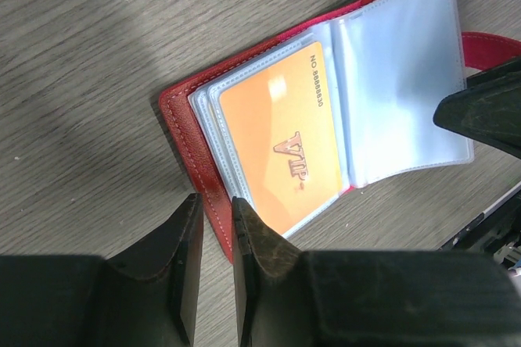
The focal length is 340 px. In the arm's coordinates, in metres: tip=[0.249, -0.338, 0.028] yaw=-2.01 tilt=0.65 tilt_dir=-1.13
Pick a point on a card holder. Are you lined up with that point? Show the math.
Card holder: at (490, 49)
Going straight down, the gripper lands at: (208, 196)
Offset right in the picture ≈ 0.153 m
Offset up in the picture ≈ 0.062 m
Picture right, in the arm's axes = (cos(yaw), sin(yaw)) = (cos(-2.01), sin(-2.01)) = (-0.425, -0.905)
Picture up, in the arm's axes = (-sin(yaw), cos(yaw)) = (0.905, -0.425)
Move = offset right · picture right + offset up · picture up = 0.153 · (-0.425, -0.905) + 0.062 · (0.905, -0.425) = (-0.009, -0.165) m
New position = tip + move = (0.249, -0.338) + (-0.009, -0.165) = (0.240, -0.503) m
Length of the move = √((-0.009)² + (-0.165)²) = 0.165 m
Lined up (within 0.02 m)? 0.165 ≥ 0.02, so no
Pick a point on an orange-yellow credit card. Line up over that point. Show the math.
Orange-yellow credit card: at (275, 105)
Going straight down, the gripper lands at: (208, 196)
Offset right in the picture ≈ 0.029 m
Offset up in the picture ≈ 0.041 m
Picture right, in the arm's axes = (cos(yaw), sin(yaw)) = (cos(-2.01), sin(-2.01)) = (-0.425, -0.905)
Picture up, in the arm's axes = (-sin(yaw), cos(yaw)) = (0.905, -0.425)
Move = offset right · picture right + offset up · picture up = 0.029 · (-0.425, -0.905) + 0.041 · (0.905, -0.425) = (0.025, -0.044) m
New position = tip + move = (0.249, -0.338) + (0.025, -0.044) = (0.274, -0.382) m
Length of the move = √(0.025² + (-0.044)²) = 0.051 m
Lined up to begin with (within 0.02 m)? 0.051 ≥ 0.02, so no
